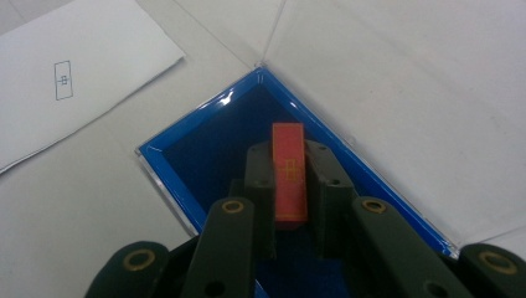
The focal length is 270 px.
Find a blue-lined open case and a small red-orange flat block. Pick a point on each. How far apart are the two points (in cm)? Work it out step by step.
Blue-lined open case: pixel (204, 149), depth ≈ 13.7 cm
Small red-orange flat block: pixel (289, 178), depth ≈ 9.0 cm
Offset in the image plane ≈ 4.0 cm
Depth offset = 13.7 - 9.0 = 4.7 cm
Distance = √(offset in the image plane² + depth offset²) = √(4.0² + 4.7²) = 6.2 cm
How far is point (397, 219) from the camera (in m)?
0.07
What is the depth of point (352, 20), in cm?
19.4
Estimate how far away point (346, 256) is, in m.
0.07
